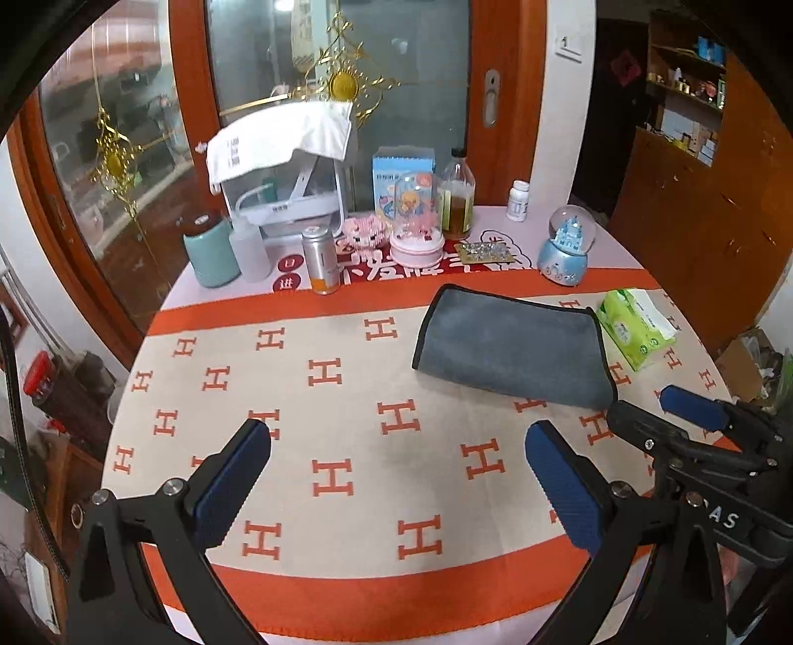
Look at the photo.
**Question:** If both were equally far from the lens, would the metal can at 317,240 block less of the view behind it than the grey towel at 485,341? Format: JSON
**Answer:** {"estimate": "yes"}

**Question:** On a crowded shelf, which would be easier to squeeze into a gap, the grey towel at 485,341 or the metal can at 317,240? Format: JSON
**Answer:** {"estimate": "the metal can"}

